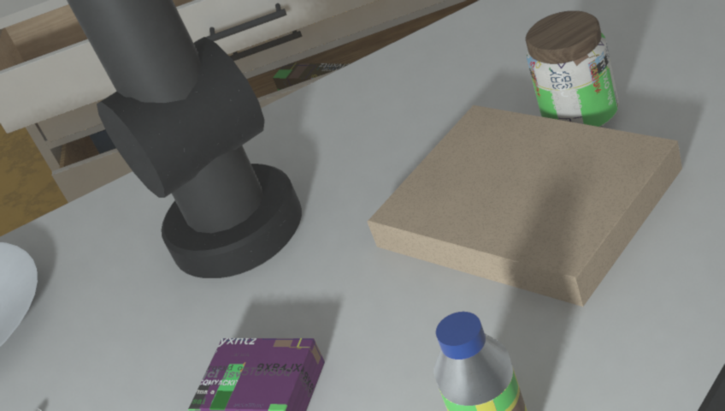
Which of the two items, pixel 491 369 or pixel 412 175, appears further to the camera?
pixel 412 175

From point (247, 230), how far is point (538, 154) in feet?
0.872

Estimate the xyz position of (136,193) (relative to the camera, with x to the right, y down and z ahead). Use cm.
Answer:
(-23.7, -1.2, 117.5)

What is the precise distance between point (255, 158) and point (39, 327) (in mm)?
273

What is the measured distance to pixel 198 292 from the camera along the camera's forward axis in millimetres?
1017

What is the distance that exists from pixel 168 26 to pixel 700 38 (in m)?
0.512

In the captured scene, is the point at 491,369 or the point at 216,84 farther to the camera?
the point at 216,84

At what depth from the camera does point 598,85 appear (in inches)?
39.02

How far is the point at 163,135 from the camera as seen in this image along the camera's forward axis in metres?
0.930

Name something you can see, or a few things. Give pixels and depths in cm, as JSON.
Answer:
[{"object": "jar", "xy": [572, 68], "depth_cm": 97.4}, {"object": "bottle", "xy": [474, 367], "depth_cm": 71.8}]

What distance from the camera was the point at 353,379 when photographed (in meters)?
0.874

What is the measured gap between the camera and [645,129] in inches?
39.40

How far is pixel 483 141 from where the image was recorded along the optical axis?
1.006 m

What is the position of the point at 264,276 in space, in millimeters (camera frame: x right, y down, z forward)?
(-88, 64, 1005)

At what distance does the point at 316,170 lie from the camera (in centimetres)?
110.7

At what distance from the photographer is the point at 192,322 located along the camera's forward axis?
0.987 meters

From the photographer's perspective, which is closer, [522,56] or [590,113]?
[590,113]

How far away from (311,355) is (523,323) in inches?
6.55
